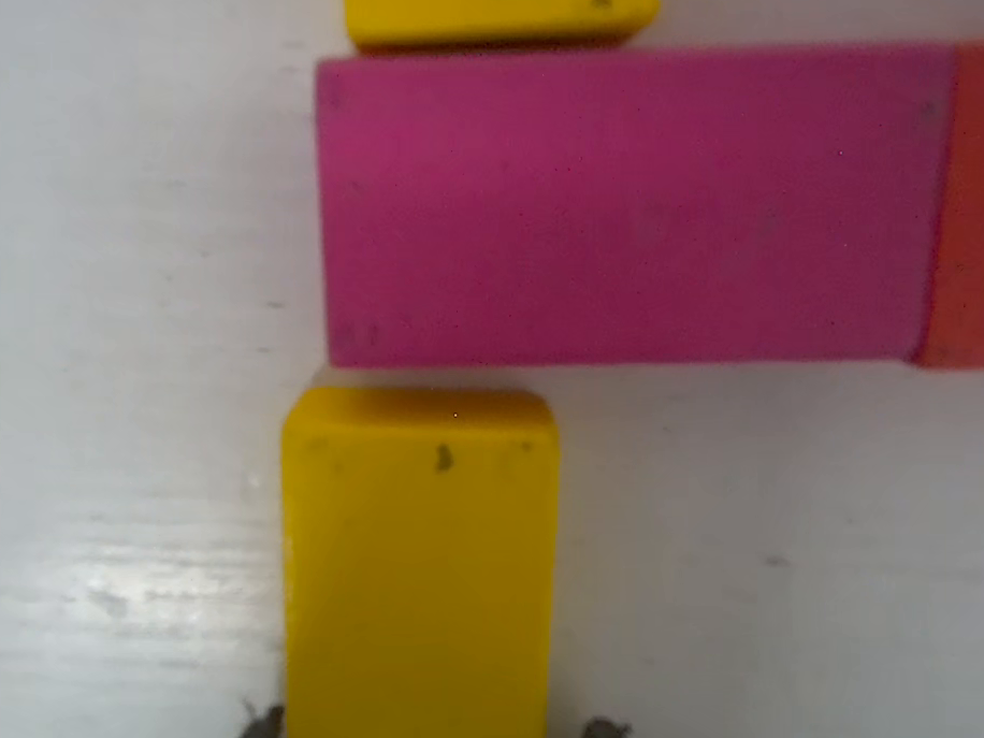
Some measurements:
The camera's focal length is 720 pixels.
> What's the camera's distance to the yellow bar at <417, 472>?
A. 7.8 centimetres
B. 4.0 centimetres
A.
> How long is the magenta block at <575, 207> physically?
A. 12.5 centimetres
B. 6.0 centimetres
B.
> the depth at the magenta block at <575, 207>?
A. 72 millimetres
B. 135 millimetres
A.
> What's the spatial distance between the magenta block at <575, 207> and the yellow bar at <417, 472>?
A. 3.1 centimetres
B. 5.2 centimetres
A.
